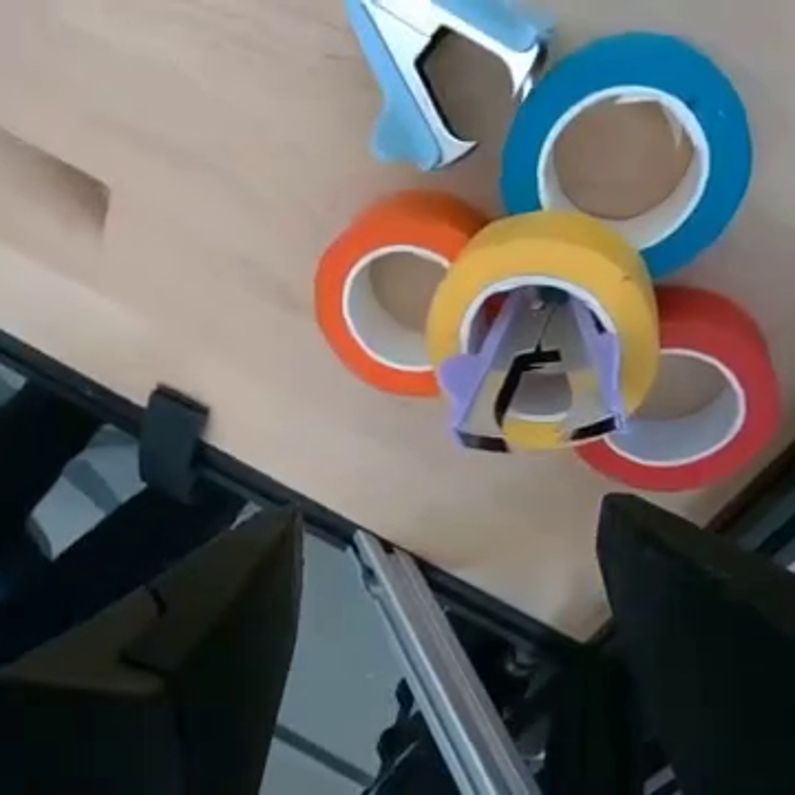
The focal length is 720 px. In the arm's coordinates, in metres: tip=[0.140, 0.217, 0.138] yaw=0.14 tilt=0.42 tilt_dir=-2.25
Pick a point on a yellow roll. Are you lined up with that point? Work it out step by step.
Yellow roll: at (542, 321)
Where the gripper would land: (536, 274)
Gap right in the picture ≈ 0.003 m
Gap up in the picture ≈ -0.015 m
Picture right, in the arm's axes = (cos(yaw), sin(yaw)) = (cos(0.14), sin(0.14)) = (0.990, 0.140)
Picture up, in the arm's axes = (-sin(yaw), cos(yaw)) = (-0.140, 0.990)
Move = gap right * picture right + gap up * picture up = 0.003 * (0.990, 0.140) + (-0.015) * (-0.140, 0.990) = (0.005, -0.014) m
Target = tip + move = (0.140, 0.217) + (0.005, -0.014) = (0.145, 0.203) m
Distance to move = sqrt(0.005^2 + (-0.014)^2) = 0.015 m
Lined up (within 0.02 m)? 0.015 < 0.02, so yes
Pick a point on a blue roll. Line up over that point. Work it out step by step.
Blue roll: at (628, 153)
Where the gripper would land: (536, 274)
Gap right in the picture ≈ 0.016 m
Gap up in the picture ≈ 0.016 m
Picture right, in the arm's axes = (cos(yaw), sin(yaw)) = (cos(0.14), sin(0.14)) = (0.990, 0.140)
Picture up, in the arm's axes = (-sin(yaw), cos(yaw)) = (-0.140, 0.990)
Move = gap right * picture right + gap up * picture up = 0.016 * (0.990, 0.140) + 0.016 * (-0.140, 0.990) = (0.014, 0.018) m
Target = tip + move = (0.140, 0.217) + (0.014, 0.018) = (0.154, 0.235) m
Distance to move = sqrt(0.014^2 + 0.018^2) = 0.023 m
Lined up before moving (within 0.02 m)? 0.023 >= 0.02, so no
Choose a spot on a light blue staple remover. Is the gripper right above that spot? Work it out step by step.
Light blue staple remover: at (403, 87)
Where the gripper would land: (536, 274)
Gap right in the picture ≈ -0.044 m
Gap up in the picture ≈ 0.033 m
Picture right, in the arm's axes = (cos(yaw), sin(yaw)) = (cos(0.14), sin(0.14)) = (0.990, 0.140)
Picture up, in the arm's axes = (-sin(yaw), cos(yaw)) = (-0.140, 0.990)
Move = gap right * picture right + gap up * picture up = -0.044 * (0.990, 0.140) + 0.033 * (-0.140, 0.990) = (-0.048, 0.027) m
Target = tip + move = (0.140, 0.217) + (-0.048, 0.027) = (0.092, 0.244) m
Distance to move = sqrt((-0.048)^2 + 0.027^2) = 0.055 m
Lined up (within 0.02 m)? 0.055 >= 0.02, so no
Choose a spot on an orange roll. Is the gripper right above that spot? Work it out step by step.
Orange roll: at (394, 297)
Where the gripper would land: (536, 274)
Gap right in the picture ≈ -0.050 m
Gap up in the picture ≈ -0.039 m
Picture right, in the arm's axes = (cos(yaw), sin(yaw)) = (cos(0.14), sin(0.14)) = (0.990, 0.140)
Picture up, in the arm's axes = (-sin(yaw), cos(yaw)) = (-0.140, 0.990)
Move = gap right * picture right + gap up * picture up = -0.050 * (0.990, 0.140) + (-0.039) * (-0.140, 0.990) = (-0.044, -0.046) m
Target = tip + move = (0.140, 0.217) + (-0.044, -0.046) = (0.096, 0.171) m
Distance to move = sqrt((-0.044)^2 + (-0.046)^2) = 0.064 m
Lined up (within 0.02 m)? 0.064 >= 0.02, so no
